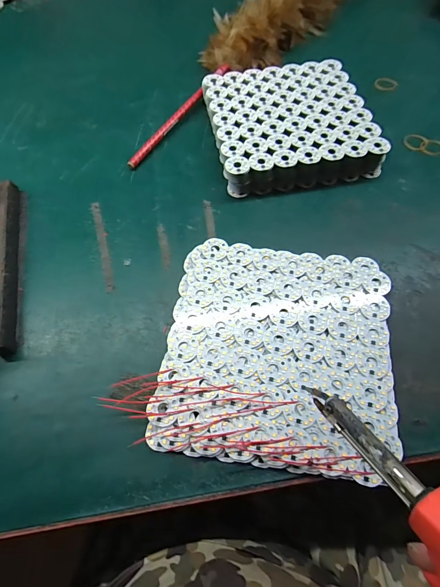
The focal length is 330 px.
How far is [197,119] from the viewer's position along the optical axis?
1.696ft

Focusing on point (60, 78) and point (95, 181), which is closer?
point (95, 181)

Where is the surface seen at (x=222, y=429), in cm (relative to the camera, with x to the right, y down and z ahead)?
(0.2, 12.3, 29.6)

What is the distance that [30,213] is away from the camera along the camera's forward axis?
435 millimetres

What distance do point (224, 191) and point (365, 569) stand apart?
49.2 centimetres

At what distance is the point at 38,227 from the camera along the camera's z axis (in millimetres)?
423

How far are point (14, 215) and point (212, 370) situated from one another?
32.0cm

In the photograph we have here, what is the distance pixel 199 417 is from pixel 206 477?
50 millimetres

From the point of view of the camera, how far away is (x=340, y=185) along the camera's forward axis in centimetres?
44.7

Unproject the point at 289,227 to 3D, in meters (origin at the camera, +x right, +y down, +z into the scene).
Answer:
(0.088, -0.085, 0.417)

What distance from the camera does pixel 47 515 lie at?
0.279 meters

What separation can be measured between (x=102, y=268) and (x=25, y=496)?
0.769 ft

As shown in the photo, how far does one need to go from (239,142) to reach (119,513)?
43.0 centimetres

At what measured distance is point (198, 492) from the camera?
284 millimetres

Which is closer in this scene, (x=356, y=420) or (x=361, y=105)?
(x=356, y=420)

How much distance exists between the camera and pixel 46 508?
0.921 feet

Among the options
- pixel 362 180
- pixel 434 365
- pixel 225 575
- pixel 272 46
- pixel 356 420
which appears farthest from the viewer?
pixel 272 46

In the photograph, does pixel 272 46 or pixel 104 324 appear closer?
pixel 104 324

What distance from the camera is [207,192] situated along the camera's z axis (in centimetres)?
44.5

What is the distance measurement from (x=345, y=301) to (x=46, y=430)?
0.327m

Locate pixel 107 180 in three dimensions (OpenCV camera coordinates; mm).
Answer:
(-156, -157, 454)

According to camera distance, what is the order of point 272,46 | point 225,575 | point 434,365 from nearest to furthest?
point 225,575
point 434,365
point 272,46

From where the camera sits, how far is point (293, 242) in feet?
1.316
